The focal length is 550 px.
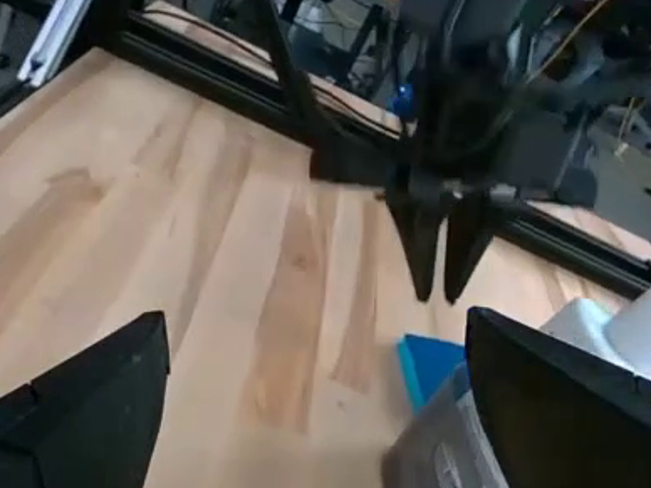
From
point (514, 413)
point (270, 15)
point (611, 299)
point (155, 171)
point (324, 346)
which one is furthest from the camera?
point (611, 299)

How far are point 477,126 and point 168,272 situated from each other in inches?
8.27

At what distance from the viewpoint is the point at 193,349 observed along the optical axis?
0.323 meters

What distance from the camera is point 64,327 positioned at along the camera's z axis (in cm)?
29.1

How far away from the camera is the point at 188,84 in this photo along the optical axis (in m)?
0.542

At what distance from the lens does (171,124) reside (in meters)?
0.485

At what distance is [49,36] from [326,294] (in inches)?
12.45

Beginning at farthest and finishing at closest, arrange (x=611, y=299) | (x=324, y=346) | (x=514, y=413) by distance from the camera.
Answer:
(x=611, y=299)
(x=324, y=346)
(x=514, y=413)

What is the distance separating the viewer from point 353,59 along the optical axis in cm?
262.7

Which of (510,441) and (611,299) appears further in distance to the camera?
(611,299)

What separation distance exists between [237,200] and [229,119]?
0.126 metres

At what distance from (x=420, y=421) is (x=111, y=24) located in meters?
0.452

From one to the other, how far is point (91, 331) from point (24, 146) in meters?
0.167

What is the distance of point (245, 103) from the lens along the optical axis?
553 mm

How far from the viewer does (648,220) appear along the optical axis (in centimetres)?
367.2

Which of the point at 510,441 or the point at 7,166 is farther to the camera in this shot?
the point at 7,166

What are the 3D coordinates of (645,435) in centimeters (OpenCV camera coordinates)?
(3.7, 2.2, 6.7)

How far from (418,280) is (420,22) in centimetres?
16.7

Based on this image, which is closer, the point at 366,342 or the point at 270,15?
the point at 366,342

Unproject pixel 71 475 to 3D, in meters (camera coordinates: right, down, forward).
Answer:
(-0.030, 0.027, 0.061)

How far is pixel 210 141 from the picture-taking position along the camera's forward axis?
493 mm

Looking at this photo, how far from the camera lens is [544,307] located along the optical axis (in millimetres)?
554

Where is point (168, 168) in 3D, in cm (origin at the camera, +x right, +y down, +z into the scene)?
(-12.9, -6.2, 43.6)
